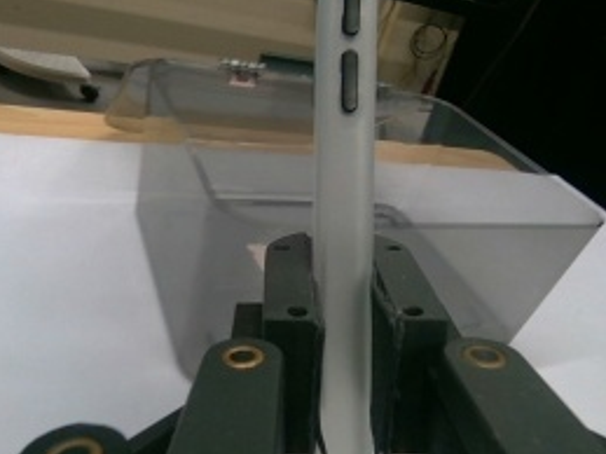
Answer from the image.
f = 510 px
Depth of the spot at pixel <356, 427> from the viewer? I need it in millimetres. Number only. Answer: 88
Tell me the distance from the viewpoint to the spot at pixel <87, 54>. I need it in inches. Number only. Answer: 53.0
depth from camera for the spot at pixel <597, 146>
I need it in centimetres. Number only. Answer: 137.0
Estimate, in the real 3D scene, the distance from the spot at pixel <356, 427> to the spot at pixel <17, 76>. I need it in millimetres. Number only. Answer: 2137
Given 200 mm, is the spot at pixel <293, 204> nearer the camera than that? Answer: No.
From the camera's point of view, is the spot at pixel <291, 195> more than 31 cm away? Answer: Yes.
